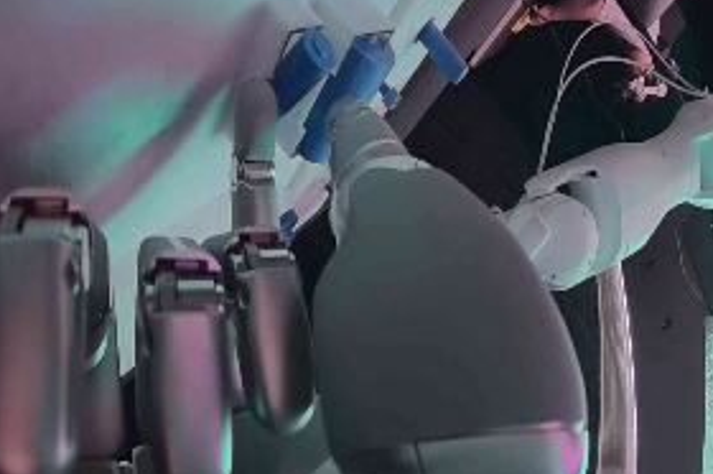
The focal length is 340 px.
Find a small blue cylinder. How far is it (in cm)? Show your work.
Position in the image: (314, 57)
Edge pixels: (275, 91), (327, 42)
Size in pixels = √((327 − 275)² + (91 − 42)²) = 71 px
True size ≈ 2.3 cm
Distance from the camera = focal length × true size / size in pixels = 340 × 2.3 / 71 = 11.0 cm
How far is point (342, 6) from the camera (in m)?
0.131
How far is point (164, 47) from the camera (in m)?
0.087
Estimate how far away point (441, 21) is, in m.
0.265
